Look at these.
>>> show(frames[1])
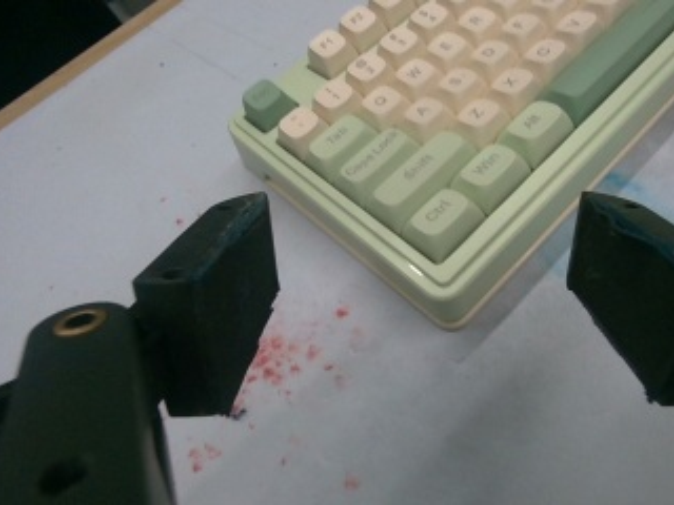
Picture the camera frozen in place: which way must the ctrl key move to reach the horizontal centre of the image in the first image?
left
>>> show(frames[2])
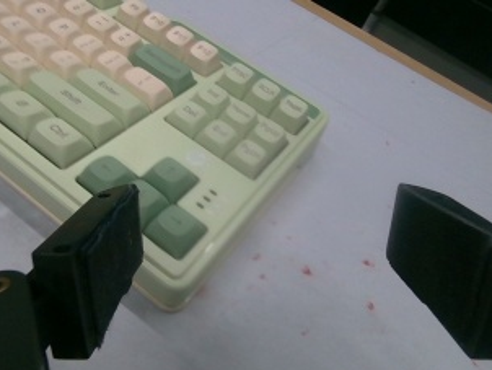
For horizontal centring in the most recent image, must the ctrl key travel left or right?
right
